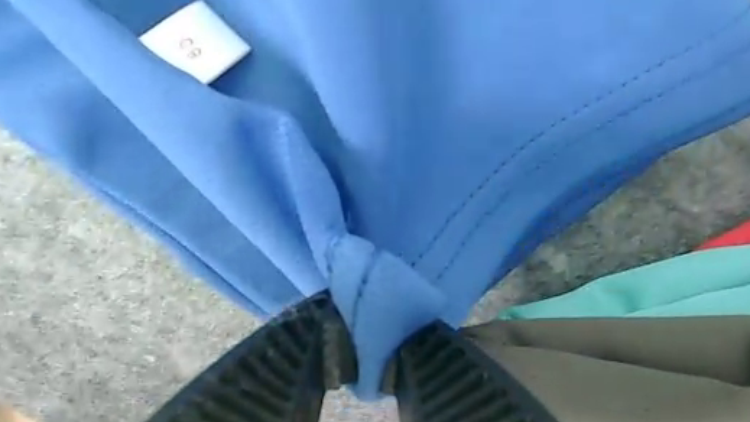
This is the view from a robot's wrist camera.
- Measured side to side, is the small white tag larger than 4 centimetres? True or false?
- false
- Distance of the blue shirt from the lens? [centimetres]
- 14.3 centimetres
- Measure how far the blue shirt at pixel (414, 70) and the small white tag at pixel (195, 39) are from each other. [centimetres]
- 4.8 centimetres
